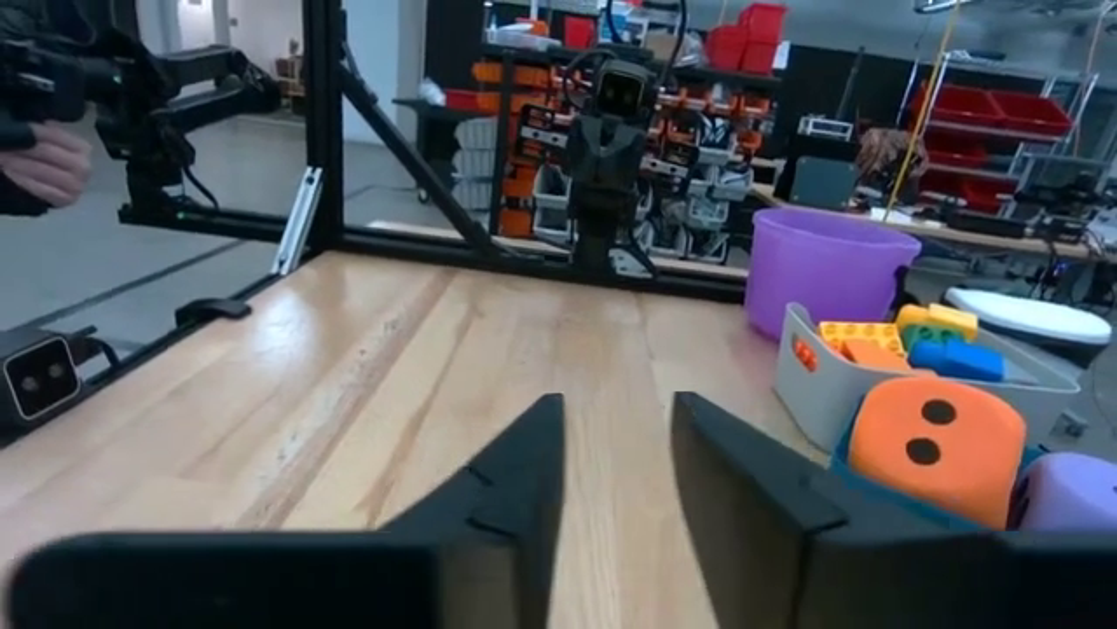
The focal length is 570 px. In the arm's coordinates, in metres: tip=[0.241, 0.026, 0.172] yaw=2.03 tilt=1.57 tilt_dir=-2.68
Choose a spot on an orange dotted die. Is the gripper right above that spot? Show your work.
Orange dotted die: at (936, 439)
Going straight down, the gripper lands: below the picture
Gap right in the picture ≈ 0.213 m
Gap up in the picture ≈ 0.177 m
Picture right, in the arm's axes = (cos(yaw), sin(yaw)) = (cos(2.03), sin(2.03)) = (-0.443, 0.896)
Picture up, in the arm's axes = (-sin(yaw), cos(yaw)) = (-0.896, -0.443)
Move = gap right × picture right + gap up × picture up = 0.213 × (-0.443, 0.896) + 0.177 × (-0.896, -0.443) = (-0.253, 0.112) m
New position = tip + move = (0.241, 0.026) + (-0.253, 0.112) = (-0.012, 0.138) m
Length of the move = √((-0.253)² + 0.112²) = 0.277 m
Lined up (within 0.02 m)? 0.277 ≥ 0.02, so no
